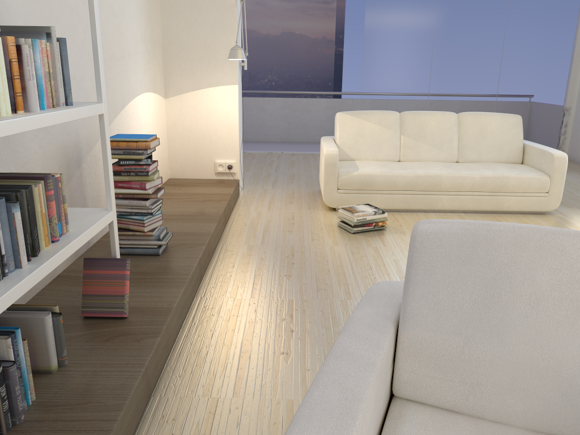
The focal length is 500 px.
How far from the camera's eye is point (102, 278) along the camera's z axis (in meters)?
2.23

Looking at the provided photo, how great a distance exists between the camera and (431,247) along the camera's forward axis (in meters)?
1.35

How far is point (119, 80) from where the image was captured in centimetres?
358

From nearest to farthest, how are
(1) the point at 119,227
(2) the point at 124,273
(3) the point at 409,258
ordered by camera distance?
(3) the point at 409,258 < (2) the point at 124,273 < (1) the point at 119,227

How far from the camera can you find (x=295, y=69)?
13.2 m

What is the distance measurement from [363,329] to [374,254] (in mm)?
2243

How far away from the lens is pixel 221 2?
182 inches

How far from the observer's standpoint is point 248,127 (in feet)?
28.2

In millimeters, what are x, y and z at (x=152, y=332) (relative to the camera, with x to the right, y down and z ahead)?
(-582, 486, 2129)

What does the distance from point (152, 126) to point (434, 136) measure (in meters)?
2.69

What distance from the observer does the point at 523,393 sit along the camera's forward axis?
4.06 ft

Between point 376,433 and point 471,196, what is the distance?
3.65m

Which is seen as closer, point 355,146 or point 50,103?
point 50,103

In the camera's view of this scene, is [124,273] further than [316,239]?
No

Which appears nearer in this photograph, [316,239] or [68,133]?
[68,133]

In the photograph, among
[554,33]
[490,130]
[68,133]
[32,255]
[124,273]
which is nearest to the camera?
[32,255]

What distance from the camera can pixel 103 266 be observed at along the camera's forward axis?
2.24 m

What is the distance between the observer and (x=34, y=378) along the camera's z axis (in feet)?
5.92

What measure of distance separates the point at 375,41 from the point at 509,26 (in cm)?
188

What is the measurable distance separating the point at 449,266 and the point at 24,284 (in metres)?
1.22

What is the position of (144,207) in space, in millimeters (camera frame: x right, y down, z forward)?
(-846, -57, 2912)

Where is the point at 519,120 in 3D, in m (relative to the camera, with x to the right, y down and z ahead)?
(2.28, -0.97, 4.99)

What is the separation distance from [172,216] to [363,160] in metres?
2.08
